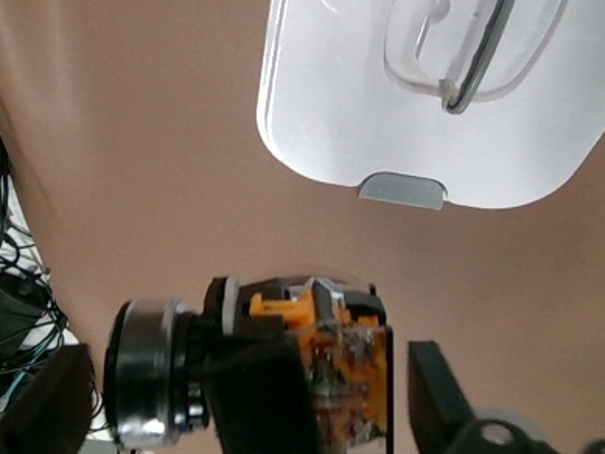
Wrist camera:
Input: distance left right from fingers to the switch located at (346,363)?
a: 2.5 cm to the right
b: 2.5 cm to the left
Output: a: 2.5 cm to the right
